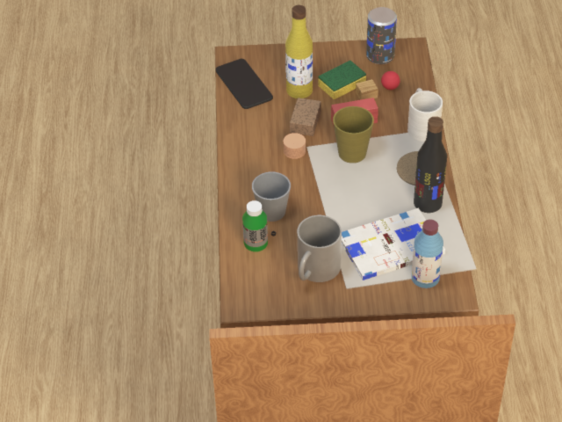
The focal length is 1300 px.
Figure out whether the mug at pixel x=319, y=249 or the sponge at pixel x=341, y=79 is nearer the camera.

The mug

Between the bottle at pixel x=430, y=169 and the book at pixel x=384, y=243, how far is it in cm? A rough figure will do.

~18cm

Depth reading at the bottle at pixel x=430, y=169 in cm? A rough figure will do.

~260cm

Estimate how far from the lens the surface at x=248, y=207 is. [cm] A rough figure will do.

~257cm

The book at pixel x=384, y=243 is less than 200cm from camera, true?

No

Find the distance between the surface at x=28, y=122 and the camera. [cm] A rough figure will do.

~398cm

